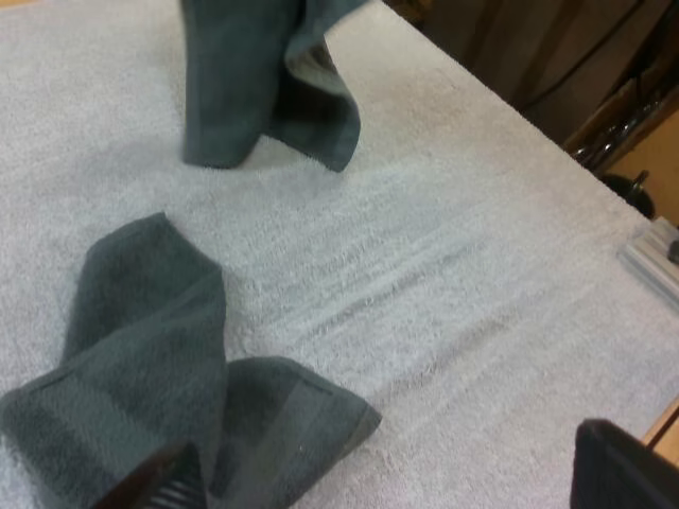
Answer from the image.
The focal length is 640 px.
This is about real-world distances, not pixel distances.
### What is the Euclidean distance between the spot at (104, 420) and the spot at (428, 489)?
Just about 17.8 cm.

### What depth does the camera see the spot at (104, 420) at?
The spot at (104, 420) sits about 32.9 cm away.

### Please report the distance between the lens and the spot at (440, 218).
About 53.5 cm from the camera.

